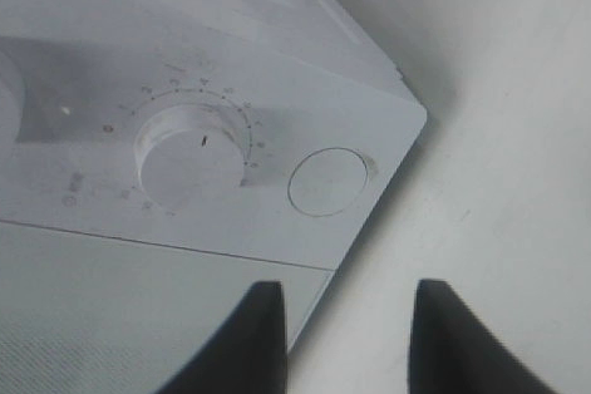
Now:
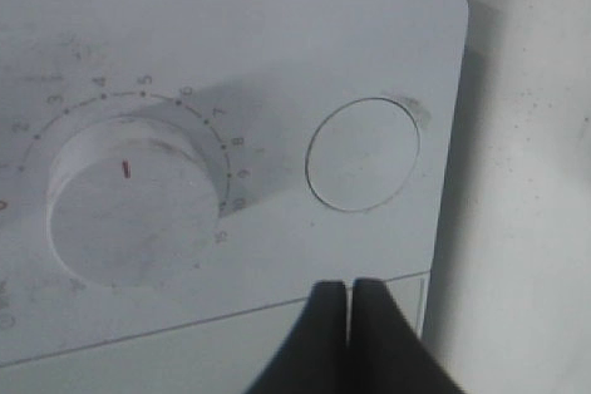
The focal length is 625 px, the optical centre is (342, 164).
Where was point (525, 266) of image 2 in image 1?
[397, 288]
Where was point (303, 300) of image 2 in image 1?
[249, 259]
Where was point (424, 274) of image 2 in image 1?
[331, 271]
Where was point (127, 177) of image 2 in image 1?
[202, 145]
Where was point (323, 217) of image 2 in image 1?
[287, 210]
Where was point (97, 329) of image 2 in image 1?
[119, 227]
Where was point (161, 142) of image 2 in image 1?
[227, 132]
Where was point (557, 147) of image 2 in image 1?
[445, 222]
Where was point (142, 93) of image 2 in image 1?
[223, 97]
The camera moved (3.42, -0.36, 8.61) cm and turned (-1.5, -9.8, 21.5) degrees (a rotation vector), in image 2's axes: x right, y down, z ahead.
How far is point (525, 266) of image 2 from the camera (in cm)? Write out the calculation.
Match in image 1: (397, 288)
Lens distortion: small
With the camera's turn undone = (397, 288) rotated by (1.5, 9.8, -21.5) degrees = (545, 226)
Parallax in y = 226 - 266 = -40 px
Pixels from centre = 226 - 164 = 62 px
Depth = (focal length * move down - pixels from centre * move ahead) / parallax = (625 * (-0.36) - 62 * 8.61) / (-40) = (-225 - 533.82) / (-40) = -758.82 / (-40) = 19.0 cm
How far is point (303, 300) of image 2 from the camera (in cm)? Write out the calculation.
Match in image 1: (249, 259)
Lens distortion: small
With the camera's turn undone = (249, 259) rotated by (1.5, 9.8, -21.5) degrees = (392, 250)
Parallax in x = 392 - 303 = 89 px
Pixels from centre = 392 - 342 = 50 px
Depth = (focal length * move right - pixels from centre * move ahead) / parallax = (625 * 3.42 - 50 * 8.61) / 89 = (2137.5 - 430.5) / 89 = 1707 / 89 = 19.2 cm
